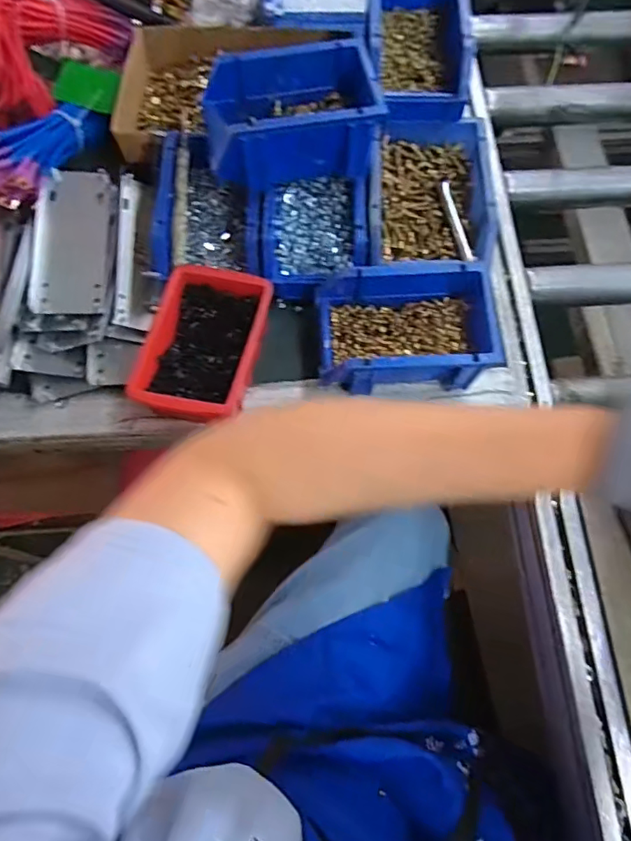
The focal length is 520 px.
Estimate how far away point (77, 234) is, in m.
0.51
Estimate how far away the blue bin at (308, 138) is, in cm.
48.8
